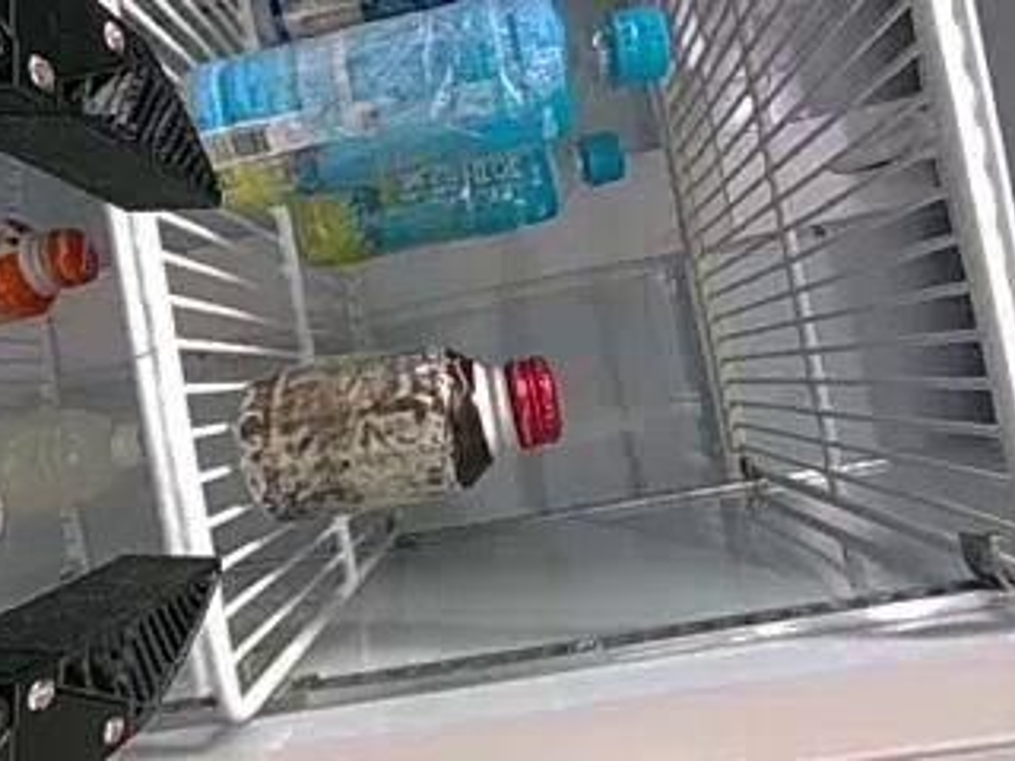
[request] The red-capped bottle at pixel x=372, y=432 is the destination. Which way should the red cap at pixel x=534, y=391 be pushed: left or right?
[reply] left
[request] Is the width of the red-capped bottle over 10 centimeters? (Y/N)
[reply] N.
